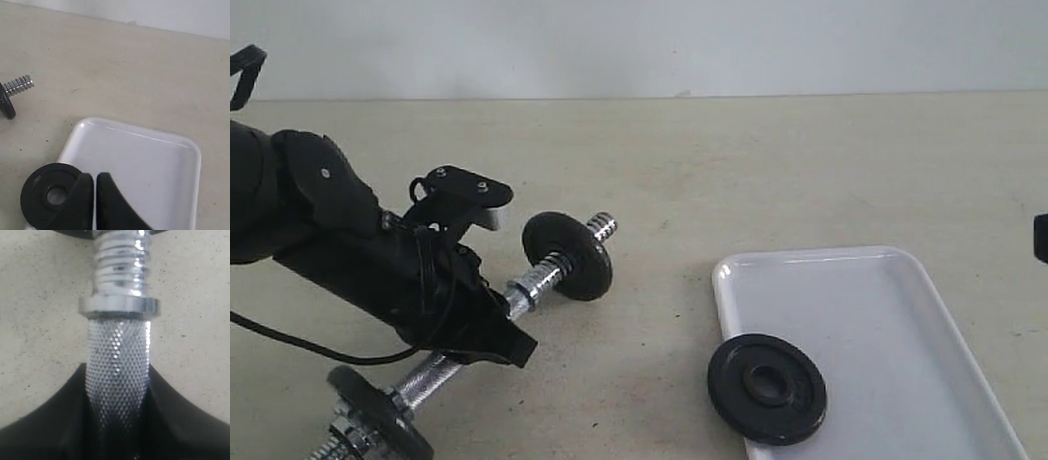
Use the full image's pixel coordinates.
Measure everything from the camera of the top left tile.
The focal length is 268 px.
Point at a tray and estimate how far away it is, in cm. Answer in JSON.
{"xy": [143, 169], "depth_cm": 39.4}
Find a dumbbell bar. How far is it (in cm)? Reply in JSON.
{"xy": [20, 85], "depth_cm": 42.9}
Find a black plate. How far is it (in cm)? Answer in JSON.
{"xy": [36, 199], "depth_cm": 34.4}
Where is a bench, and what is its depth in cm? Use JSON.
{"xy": [169, 71], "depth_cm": 54.1}
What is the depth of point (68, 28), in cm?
66.5
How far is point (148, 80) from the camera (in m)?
0.525
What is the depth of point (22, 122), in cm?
46.8
